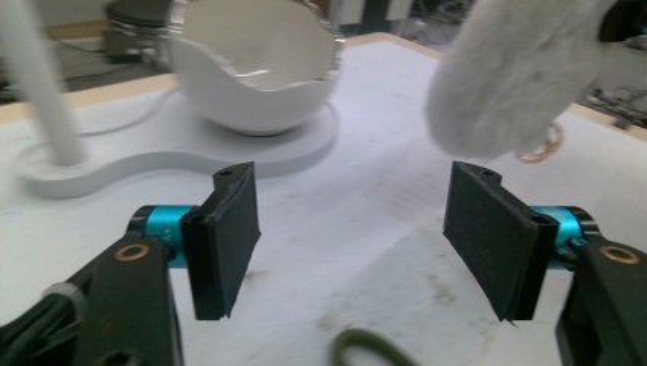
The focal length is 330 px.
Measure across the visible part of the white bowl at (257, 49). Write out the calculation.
Real size ≈ 12.2 cm
Edges: (173, 67), (337, 67)
Size in pixels = 337 - 173 = 164 px
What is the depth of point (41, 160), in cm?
22.2
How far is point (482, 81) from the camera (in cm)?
18.4
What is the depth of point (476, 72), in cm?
18.3
